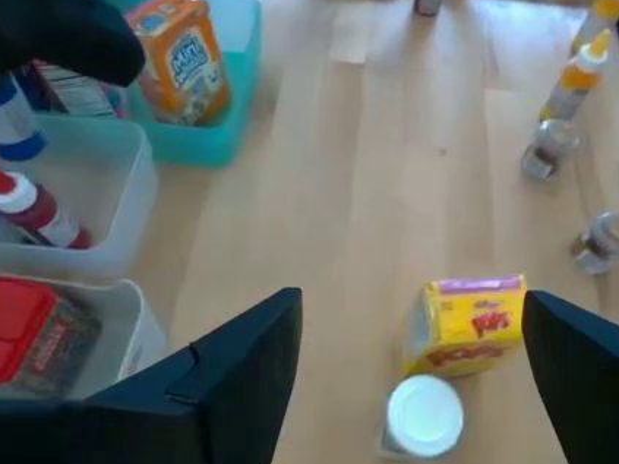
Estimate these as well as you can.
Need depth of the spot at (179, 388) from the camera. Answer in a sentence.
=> The camera sees the spot at (179, 388) at a depth of 64 millimeters.
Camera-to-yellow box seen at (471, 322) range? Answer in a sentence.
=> The yellow box seen at (471, 322) lies at roughly 276 millimeters from the camera.
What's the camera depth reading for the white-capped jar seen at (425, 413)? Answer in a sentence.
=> The distance between the camera and the white-capped jar seen at (425, 413) comes out to 271 millimeters.
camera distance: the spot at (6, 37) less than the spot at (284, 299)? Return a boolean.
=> false
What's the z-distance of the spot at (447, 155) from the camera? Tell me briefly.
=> The depth at the spot at (447, 155) is 488 millimeters.
